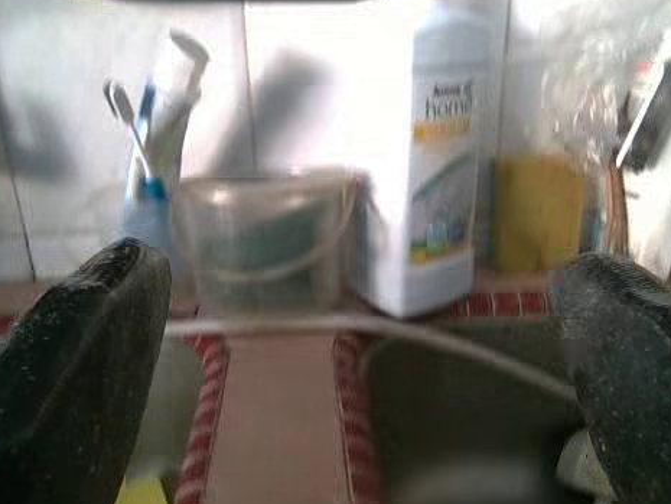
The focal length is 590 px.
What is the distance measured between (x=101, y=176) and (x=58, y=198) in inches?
1.59

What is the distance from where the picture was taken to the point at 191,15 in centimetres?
40.9

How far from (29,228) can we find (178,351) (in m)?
0.180

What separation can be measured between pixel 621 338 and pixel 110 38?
1.379 feet

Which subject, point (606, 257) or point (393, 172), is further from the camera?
point (393, 172)

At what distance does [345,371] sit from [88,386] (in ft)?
0.931

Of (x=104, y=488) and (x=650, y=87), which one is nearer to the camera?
(x=104, y=488)

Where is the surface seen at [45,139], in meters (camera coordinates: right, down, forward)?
(-0.222, -0.086, 0.433)

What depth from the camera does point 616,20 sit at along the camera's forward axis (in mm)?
361

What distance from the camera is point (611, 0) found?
1.200ft

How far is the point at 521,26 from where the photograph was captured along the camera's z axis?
428 millimetres

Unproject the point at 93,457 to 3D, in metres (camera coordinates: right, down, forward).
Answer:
(-0.029, 0.025, 0.069)

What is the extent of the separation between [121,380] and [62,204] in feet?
1.387

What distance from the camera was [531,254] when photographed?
0.455 m

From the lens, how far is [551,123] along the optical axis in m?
0.399

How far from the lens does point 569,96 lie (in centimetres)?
38.3

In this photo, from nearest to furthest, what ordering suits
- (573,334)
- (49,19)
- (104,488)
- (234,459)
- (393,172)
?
(104,488), (573,334), (234,459), (393,172), (49,19)

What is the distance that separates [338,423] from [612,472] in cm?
22.2

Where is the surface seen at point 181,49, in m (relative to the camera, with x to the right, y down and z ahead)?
(-0.091, -0.120, 0.337)

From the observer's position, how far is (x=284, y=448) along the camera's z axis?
280 mm

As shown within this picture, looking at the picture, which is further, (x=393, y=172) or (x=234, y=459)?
(x=393, y=172)

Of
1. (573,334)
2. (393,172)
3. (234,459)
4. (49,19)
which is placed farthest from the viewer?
(49,19)

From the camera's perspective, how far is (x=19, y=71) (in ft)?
1.356
